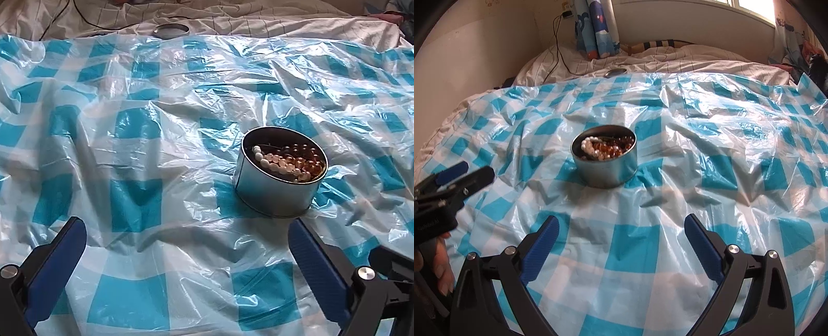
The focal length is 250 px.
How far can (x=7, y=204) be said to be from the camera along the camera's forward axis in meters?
0.224

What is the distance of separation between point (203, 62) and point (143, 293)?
44.6cm

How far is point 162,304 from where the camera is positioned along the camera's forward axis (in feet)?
0.556

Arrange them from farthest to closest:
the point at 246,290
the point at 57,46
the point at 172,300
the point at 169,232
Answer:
the point at 57,46, the point at 169,232, the point at 246,290, the point at 172,300

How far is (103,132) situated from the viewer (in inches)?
10.97

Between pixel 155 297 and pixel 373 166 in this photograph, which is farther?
pixel 373 166

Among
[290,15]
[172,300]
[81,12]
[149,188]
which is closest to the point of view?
[172,300]

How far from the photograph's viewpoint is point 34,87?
348 mm

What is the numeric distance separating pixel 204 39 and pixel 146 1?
1.138 feet

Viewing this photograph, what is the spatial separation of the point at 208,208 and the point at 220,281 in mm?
73

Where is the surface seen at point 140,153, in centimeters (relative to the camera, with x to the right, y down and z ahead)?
(-7.3, -1.6, 27.2)

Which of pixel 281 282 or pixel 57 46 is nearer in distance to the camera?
pixel 281 282

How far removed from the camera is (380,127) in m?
0.352

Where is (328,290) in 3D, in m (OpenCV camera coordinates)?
(0.045, 0.045, 0.077)

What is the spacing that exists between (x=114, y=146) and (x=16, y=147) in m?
0.146

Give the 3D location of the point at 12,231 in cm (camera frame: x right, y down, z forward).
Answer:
(-21.0, 7.5, 21.0)

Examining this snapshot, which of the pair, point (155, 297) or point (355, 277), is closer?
point (355, 277)

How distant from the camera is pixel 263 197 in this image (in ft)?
0.801

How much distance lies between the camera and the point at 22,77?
1.199 feet

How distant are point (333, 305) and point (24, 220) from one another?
28.7cm

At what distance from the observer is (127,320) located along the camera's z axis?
0.148 metres

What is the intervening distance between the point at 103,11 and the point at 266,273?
2.624 feet

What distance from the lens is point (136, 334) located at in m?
0.139
